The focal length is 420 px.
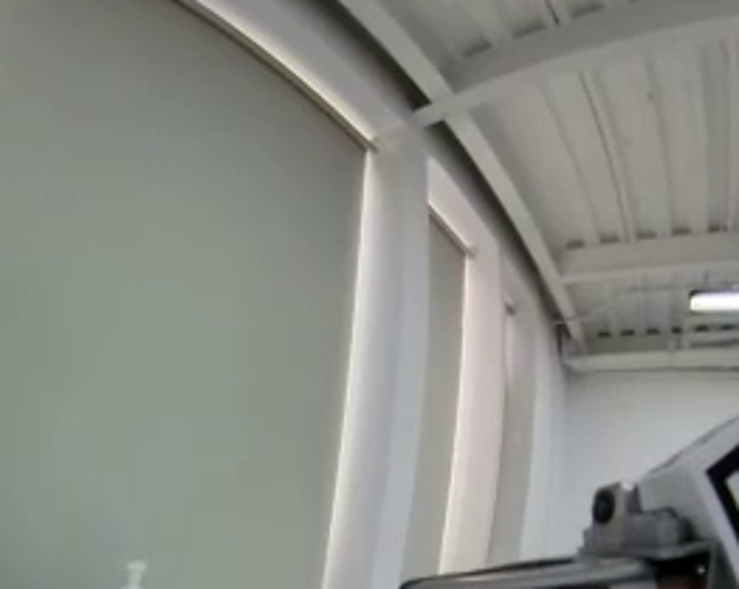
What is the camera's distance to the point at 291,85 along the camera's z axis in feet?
5.46

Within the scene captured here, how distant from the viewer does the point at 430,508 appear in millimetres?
1982

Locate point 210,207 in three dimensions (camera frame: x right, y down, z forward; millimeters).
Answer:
(-415, -259, 1170)

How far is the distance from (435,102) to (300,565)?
191.9 cm

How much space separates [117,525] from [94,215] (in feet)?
2.37

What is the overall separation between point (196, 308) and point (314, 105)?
3.531 ft

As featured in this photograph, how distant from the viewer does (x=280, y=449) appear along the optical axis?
1.20 m

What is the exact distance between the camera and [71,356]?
73.3 centimetres

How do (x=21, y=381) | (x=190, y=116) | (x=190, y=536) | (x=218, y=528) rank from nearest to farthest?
(x=21, y=381) < (x=190, y=536) < (x=218, y=528) < (x=190, y=116)

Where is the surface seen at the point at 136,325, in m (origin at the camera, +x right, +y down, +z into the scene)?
(-0.516, 0.044, 0.886)

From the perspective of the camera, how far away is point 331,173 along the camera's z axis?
5.693ft

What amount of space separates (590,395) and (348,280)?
3.15 meters

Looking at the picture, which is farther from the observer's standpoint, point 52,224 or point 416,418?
point 416,418

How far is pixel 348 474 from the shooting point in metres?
1.42

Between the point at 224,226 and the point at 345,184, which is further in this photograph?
the point at 345,184

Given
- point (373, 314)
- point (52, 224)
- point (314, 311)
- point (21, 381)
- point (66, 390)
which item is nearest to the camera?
point (21, 381)

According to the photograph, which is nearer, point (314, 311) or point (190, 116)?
point (190, 116)

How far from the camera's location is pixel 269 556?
1.07 m

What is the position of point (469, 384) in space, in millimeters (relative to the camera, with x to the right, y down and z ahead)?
(568, 475, 2483)

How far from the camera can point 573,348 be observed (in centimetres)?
402.2

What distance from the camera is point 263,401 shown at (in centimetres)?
117.9

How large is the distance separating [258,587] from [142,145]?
1278 millimetres

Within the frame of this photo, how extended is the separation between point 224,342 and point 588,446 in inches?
143.83
